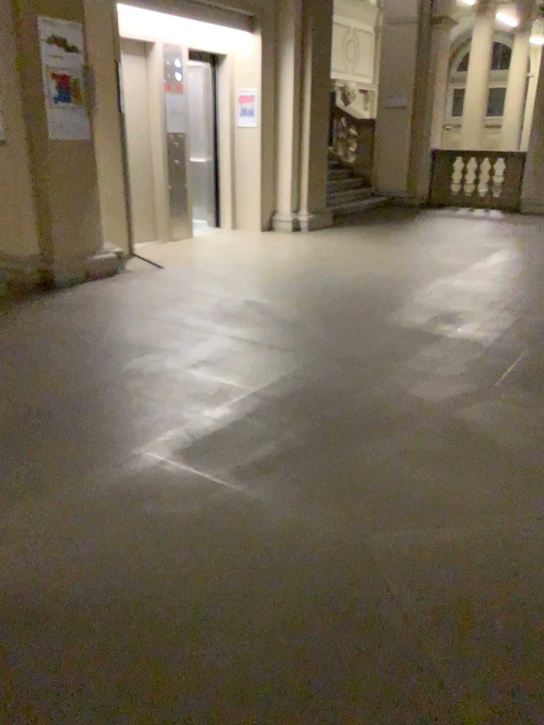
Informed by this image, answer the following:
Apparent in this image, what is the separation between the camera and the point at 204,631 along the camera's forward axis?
1625mm

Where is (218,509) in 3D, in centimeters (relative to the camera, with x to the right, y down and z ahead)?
(-19, 55, 215)

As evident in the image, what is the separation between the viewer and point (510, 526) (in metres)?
2.09

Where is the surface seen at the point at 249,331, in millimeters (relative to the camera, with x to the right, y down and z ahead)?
(-144, -155, 4078)

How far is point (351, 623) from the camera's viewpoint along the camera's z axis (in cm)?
166

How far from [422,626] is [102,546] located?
1002 mm

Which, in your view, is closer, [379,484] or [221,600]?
[221,600]

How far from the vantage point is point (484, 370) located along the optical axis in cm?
344

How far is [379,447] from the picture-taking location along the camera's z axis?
8.48 ft

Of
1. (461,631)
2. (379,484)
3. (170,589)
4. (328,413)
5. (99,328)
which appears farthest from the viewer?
(99,328)

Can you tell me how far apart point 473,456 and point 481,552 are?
64 centimetres

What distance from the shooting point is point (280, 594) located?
1760mm

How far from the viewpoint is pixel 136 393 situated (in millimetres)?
3088

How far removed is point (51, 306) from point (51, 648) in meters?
3.51

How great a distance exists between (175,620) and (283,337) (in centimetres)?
248

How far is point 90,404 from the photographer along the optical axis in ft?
9.69

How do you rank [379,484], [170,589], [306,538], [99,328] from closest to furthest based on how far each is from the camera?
[170,589] → [306,538] → [379,484] → [99,328]

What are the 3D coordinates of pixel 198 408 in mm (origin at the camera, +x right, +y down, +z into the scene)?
(-351, 258, 2947)

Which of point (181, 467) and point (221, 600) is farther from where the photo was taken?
point (181, 467)

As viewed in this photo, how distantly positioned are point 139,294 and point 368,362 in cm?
225

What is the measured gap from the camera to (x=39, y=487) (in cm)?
228

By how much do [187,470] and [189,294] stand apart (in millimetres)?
2748
